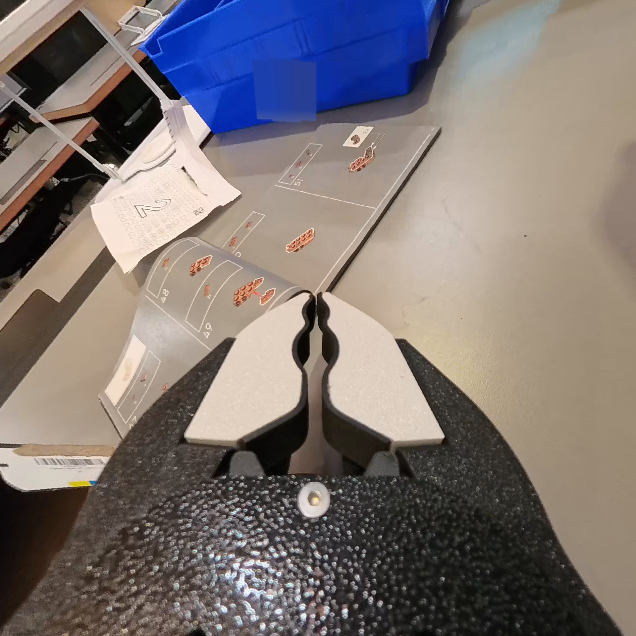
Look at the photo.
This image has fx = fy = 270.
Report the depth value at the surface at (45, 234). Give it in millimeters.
About 1477 millimeters.
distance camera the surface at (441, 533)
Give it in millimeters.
About 45 millimeters.
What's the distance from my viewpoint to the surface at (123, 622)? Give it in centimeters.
About 3.6 centimeters.
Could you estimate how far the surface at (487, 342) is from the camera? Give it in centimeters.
About 14.1 centimeters.
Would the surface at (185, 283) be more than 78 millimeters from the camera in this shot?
Yes.
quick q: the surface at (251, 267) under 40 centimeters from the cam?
Yes.
